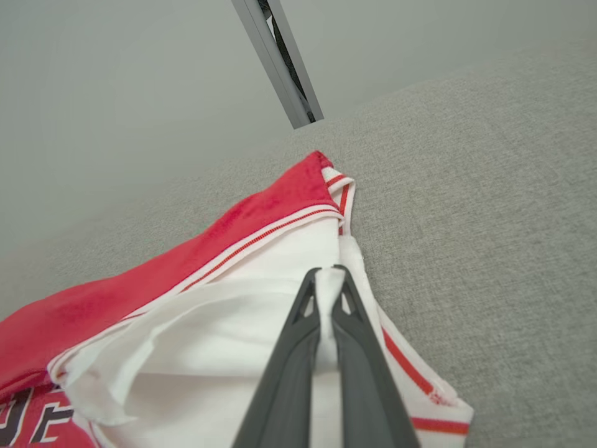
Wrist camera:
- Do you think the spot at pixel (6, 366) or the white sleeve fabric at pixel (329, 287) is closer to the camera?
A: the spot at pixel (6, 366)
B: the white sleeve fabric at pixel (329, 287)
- B
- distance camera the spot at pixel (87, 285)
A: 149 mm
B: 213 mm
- B
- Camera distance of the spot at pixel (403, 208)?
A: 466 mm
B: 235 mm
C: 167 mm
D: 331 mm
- C
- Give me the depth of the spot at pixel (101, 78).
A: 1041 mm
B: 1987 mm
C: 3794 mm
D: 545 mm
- D
